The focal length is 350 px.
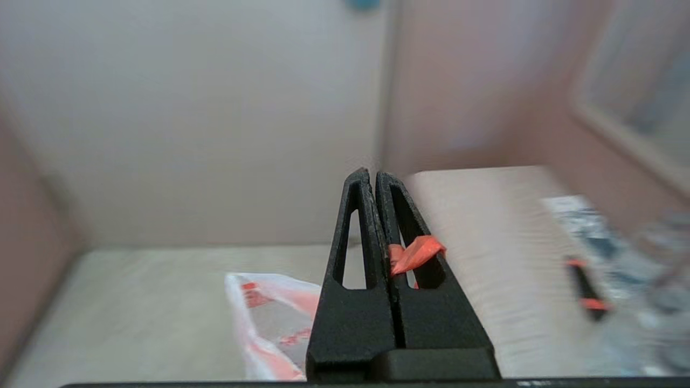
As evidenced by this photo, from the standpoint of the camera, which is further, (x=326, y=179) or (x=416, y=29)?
(x=326, y=179)

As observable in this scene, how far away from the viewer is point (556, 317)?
0.64 metres

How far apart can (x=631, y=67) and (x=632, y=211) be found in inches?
13.58

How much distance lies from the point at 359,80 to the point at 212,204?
24.56 inches

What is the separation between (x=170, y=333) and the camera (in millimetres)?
1022

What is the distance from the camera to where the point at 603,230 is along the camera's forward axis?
33.52 inches

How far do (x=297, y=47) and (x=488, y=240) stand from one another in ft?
2.15

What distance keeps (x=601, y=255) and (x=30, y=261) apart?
1.50 meters

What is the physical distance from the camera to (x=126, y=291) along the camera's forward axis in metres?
1.11

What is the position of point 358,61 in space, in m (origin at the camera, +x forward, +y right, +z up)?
(0.910, 0.034, 0.352)

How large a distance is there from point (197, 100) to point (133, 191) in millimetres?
395

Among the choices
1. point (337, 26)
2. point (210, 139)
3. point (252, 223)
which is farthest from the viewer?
point (252, 223)

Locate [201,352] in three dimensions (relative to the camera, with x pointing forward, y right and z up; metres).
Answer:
(0.989, -0.412, -0.449)

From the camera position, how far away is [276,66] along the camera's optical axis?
0.90 metres

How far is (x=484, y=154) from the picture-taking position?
112.7 cm

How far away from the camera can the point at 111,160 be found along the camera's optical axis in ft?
3.34

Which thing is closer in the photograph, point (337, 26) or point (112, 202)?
point (337, 26)

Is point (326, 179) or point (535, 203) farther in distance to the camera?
point (326, 179)

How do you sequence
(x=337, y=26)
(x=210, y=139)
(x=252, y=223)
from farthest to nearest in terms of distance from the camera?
1. (x=252, y=223)
2. (x=210, y=139)
3. (x=337, y=26)

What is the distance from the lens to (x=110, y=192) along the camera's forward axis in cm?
108.7

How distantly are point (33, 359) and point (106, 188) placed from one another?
0.50 m

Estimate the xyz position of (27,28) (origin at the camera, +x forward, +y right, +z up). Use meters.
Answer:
(0.801, -0.739, 0.389)

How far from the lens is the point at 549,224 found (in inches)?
33.24
